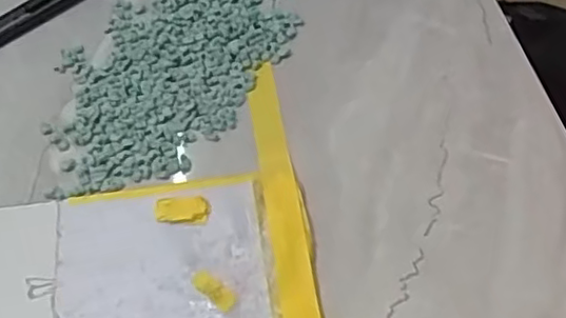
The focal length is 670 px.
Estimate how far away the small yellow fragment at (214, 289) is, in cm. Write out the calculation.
Endpoints: (195, 272), (233, 307)
True size ~ 2.1 cm
Apparent size = sqrt((233 - 195)**2 + (307 - 272)**2) = 52 px
Depth = focal length * true size / apparent size = 670 * 2.1 / 52 = 27.1 cm
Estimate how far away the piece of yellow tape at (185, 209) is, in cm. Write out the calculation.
Endpoints: (154, 211), (210, 208)
True size ~ 2.5 cm
Apparent size = sqrt((210 - 154)**2 + (211 - 208)**2) = 56 px
Depth = focal length * true size / apparent size = 670 * 2.5 / 56 = 29.9 cm
